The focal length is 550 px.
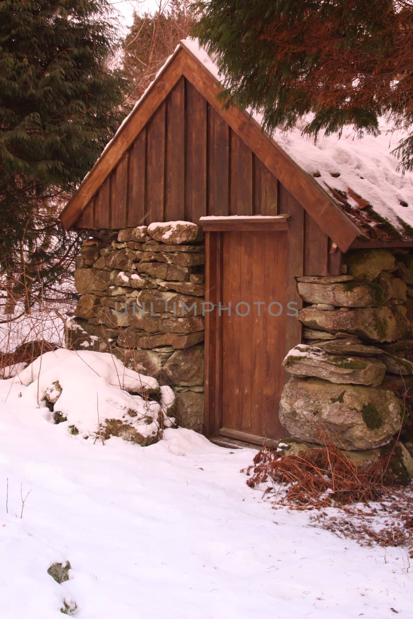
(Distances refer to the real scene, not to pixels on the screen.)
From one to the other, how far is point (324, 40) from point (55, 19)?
18.7 feet

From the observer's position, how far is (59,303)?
361 inches

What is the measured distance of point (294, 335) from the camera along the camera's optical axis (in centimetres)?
515

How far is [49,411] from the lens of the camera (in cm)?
589

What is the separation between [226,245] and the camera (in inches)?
236

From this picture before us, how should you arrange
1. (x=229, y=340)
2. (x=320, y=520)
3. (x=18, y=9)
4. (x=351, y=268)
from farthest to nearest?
(x=18, y=9), (x=229, y=340), (x=351, y=268), (x=320, y=520)

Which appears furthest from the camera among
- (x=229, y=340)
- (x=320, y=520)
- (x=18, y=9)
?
(x=18, y=9)

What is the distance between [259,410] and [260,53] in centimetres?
349

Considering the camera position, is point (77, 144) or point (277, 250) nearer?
point (277, 250)

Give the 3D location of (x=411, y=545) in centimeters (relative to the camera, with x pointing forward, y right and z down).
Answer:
(369, 136, 157)

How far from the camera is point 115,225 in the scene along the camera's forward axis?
267 inches

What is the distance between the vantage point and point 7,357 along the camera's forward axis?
6.92m

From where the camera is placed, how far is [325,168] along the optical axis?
17.6ft

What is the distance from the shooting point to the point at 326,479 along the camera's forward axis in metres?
4.50

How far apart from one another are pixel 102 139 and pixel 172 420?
4851mm

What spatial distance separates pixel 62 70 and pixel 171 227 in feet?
10.8

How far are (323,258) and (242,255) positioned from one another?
1193mm

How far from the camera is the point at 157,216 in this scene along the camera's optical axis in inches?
250

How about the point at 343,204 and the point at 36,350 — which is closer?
the point at 343,204

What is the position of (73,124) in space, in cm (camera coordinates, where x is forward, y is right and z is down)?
(767, -185, -257)

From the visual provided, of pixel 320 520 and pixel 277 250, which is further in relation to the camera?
pixel 277 250

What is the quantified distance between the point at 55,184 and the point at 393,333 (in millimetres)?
5487

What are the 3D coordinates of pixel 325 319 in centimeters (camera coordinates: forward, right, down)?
(481, 103, 8)
